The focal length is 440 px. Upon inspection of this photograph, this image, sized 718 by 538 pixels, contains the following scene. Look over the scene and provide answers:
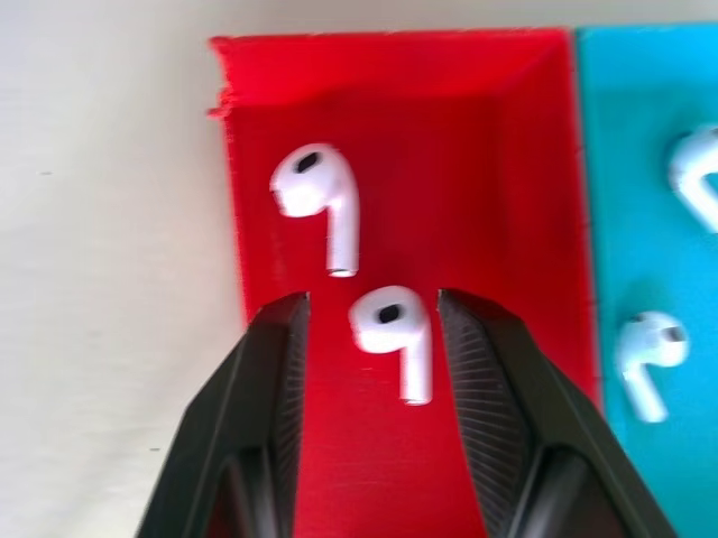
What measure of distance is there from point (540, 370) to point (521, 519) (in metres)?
0.022

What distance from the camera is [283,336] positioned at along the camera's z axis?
73mm

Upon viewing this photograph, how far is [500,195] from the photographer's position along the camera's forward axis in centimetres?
13.5

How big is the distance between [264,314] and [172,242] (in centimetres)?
5.9

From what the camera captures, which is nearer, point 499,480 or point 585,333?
point 499,480

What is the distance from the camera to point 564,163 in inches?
4.70

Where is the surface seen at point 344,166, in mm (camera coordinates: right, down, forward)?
(-2, -28, 120)

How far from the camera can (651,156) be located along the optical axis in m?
0.129

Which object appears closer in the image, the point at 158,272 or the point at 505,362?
the point at 505,362

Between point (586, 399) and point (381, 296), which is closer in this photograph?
point (586, 399)

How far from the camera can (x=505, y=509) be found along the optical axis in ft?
0.216

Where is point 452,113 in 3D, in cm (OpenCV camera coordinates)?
(3.1, -4.8, 13.8)

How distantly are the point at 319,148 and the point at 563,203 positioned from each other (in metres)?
0.068

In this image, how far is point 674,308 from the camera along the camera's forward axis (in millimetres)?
133

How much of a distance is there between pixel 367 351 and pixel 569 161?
7.4 cm

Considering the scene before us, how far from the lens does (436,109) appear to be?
13.7cm

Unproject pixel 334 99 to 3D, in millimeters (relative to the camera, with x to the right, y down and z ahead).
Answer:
(-5, -47, 122)

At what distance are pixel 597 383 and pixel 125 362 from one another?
0.133 m

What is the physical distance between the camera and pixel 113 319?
0.126m

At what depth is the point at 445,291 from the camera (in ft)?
0.315
